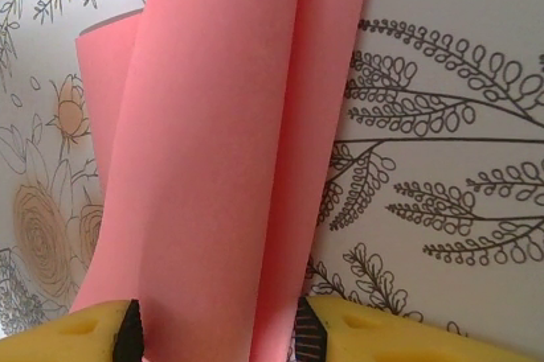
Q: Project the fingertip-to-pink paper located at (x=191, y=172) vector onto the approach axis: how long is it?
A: about 9mm
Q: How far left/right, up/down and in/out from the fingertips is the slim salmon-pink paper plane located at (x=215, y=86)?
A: left: 1mm; up: 41mm; forward: 11mm
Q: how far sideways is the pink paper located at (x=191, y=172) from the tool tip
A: left: 5mm
